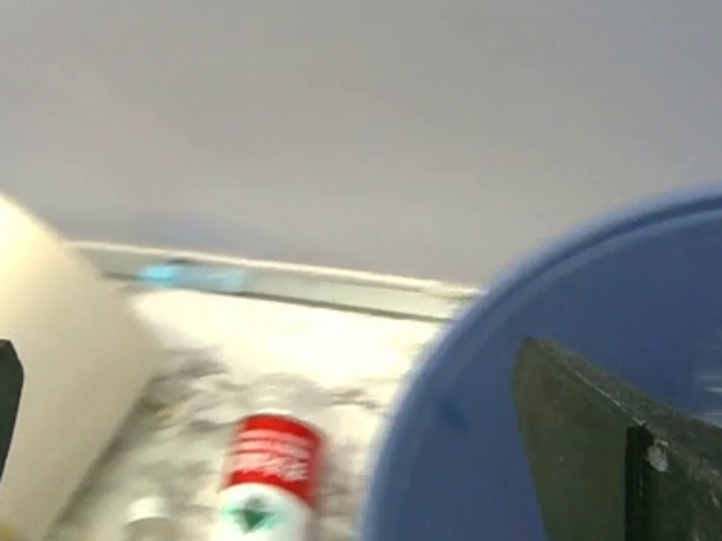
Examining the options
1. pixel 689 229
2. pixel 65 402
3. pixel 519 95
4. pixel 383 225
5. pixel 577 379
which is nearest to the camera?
pixel 577 379

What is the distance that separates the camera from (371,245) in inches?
25.71

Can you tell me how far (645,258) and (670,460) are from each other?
224 millimetres

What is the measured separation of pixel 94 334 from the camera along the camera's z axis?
1.820ft

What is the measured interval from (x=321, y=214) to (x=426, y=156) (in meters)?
0.13

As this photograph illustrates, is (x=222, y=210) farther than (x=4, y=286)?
Yes

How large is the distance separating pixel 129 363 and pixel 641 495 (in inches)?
21.21

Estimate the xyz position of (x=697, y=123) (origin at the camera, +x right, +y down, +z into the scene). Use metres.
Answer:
(0.171, -0.076, 0.440)

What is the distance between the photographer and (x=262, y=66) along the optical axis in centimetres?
52.4

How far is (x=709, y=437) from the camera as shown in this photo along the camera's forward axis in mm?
100

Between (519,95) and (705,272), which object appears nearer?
(705,272)

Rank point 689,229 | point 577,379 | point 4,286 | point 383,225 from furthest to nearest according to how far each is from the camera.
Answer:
point 383,225 → point 4,286 → point 689,229 → point 577,379

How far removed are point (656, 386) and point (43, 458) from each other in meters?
0.39

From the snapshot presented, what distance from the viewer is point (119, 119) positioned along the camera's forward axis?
2.079 ft

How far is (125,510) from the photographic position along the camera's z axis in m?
0.64

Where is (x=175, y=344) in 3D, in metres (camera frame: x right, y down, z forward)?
(-0.162, 0.064, 0.724)

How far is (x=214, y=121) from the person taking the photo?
592 millimetres

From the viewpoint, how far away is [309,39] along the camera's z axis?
1.601ft

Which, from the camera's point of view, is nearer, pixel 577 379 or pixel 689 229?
pixel 577 379

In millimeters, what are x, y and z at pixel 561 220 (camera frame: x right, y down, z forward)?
(127, -33, 546)

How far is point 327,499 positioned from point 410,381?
322 mm

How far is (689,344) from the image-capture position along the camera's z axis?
0.33 m

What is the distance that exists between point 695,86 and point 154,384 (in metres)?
0.48
